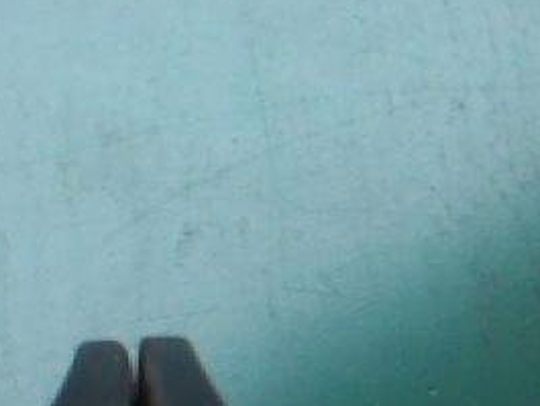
Say the depth of point column 276, row 211. Use cm. Format: JSON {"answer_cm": 31.9}
Are the camera and point column 373, row 76 separated by more than 20 centimeters? Format: JSON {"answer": true}
Estimate the true distance between point column 453, row 41 and point column 135, row 270. Use cm. Format: JSON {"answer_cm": 14.5}
Let me know the depth of point column 510, row 398. Use cm. Format: JSON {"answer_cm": 34.5}
Point column 135, row 270 is how far from the camera, in cm? Format: JSON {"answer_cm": 29.4}
Let me know whether point column 453, row 41 is farther from the camera than 50 centimeters. Format: JSON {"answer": false}
